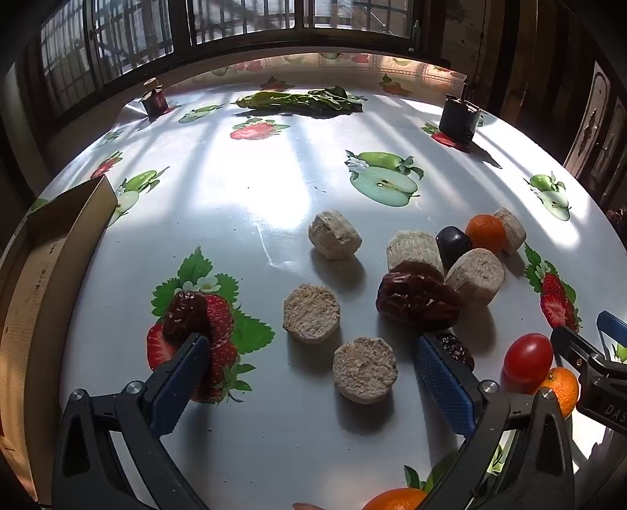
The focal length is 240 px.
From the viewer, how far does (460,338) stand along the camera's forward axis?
10.9cm

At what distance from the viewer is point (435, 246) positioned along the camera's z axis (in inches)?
4.51

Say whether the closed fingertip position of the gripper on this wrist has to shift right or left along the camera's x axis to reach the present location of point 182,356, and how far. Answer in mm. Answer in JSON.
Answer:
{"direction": "left", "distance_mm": 52}

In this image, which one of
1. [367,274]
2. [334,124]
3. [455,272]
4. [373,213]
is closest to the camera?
[455,272]

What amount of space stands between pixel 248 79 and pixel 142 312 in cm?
54.8

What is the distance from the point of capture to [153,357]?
0.10 meters

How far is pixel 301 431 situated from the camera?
8.7cm

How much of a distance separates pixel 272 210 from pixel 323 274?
6.4cm

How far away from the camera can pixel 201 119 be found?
31.3 centimetres

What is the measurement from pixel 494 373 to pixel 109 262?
27.3 centimetres

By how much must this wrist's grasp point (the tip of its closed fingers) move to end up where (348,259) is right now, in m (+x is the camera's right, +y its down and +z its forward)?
(0.021, -0.037, 0.010)

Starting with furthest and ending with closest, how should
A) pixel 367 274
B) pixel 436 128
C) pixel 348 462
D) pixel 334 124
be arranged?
pixel 436 128 → pixel 334 124 → pixel 367 274 → pixel 348 462

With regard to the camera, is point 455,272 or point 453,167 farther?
point 453,167

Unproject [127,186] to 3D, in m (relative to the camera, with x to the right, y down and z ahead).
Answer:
(-0.213, -0.090, 0.205)

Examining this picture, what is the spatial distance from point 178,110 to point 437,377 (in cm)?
58.8

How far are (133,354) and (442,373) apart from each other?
155 millimetres

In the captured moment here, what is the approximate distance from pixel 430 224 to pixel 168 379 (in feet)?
0.59

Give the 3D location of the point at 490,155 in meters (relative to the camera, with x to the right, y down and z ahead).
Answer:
(0.261, -0.159, 0.254)

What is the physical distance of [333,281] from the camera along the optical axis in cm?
13.2

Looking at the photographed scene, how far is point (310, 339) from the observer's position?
0.327ft

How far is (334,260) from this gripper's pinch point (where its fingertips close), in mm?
40

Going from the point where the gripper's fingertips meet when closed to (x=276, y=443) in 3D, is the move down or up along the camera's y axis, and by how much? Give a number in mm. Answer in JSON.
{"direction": "down", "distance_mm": 43}

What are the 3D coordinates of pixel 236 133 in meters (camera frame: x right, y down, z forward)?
(-0.093, -0.161, 0.256)

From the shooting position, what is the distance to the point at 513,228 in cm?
12.8

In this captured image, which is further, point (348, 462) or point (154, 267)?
point (154, 267)

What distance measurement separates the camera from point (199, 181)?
19.4cm

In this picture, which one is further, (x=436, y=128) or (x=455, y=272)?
(x=436, y=128)
